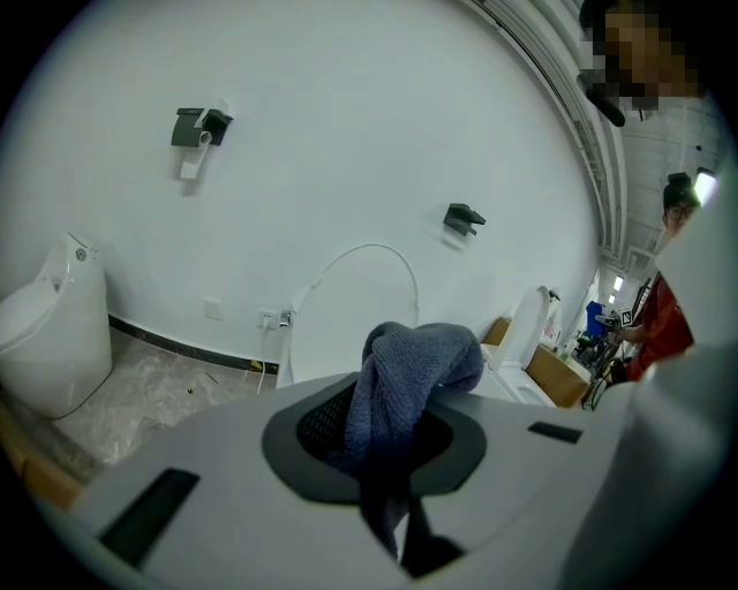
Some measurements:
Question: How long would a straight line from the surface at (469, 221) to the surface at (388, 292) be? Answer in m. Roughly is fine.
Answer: 0.65 metres.

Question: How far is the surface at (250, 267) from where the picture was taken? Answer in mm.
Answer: 590 millimetres.

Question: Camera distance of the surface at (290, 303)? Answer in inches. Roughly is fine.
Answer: 27 inches.

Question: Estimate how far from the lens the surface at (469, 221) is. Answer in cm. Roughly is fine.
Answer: 76 centimetres.

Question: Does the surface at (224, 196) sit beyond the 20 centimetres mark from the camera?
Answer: Yes.

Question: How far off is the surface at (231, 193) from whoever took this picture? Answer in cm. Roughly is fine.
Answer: 46 centimetres.

